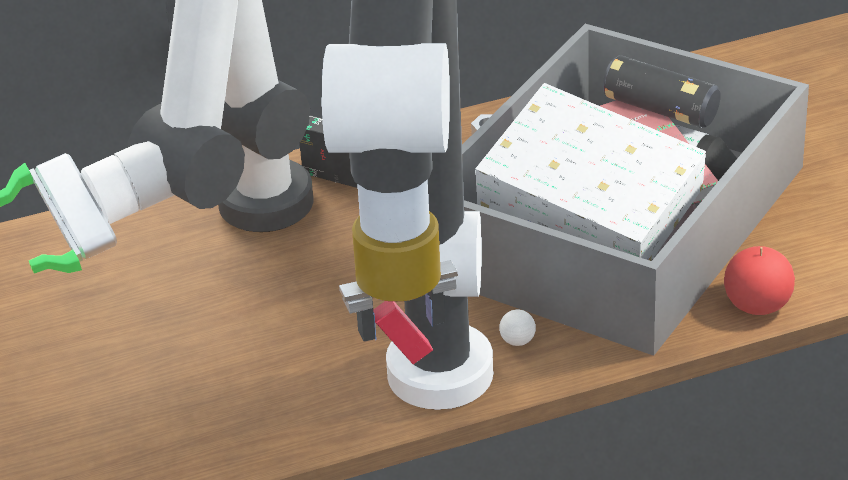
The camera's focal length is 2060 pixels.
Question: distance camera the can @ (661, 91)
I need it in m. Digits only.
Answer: 2.44

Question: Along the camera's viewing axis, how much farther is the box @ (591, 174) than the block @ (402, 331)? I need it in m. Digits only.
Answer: 0.51

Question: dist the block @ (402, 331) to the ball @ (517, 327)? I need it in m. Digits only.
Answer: 0.47

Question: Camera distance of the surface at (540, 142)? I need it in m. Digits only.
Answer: 2.33

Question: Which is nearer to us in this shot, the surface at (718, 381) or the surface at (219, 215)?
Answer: surface at (219, 215)

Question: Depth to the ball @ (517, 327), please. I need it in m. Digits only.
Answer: 2.25

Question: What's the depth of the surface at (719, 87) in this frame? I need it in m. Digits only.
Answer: 2.50

